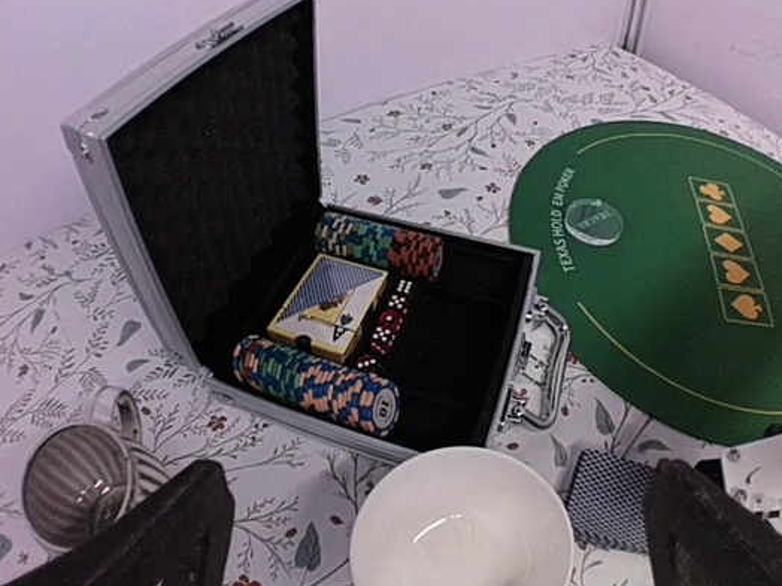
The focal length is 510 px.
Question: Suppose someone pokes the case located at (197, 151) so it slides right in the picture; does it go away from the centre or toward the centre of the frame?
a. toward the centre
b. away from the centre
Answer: a

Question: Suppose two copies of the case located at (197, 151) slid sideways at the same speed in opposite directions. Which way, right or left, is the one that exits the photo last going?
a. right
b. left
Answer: a

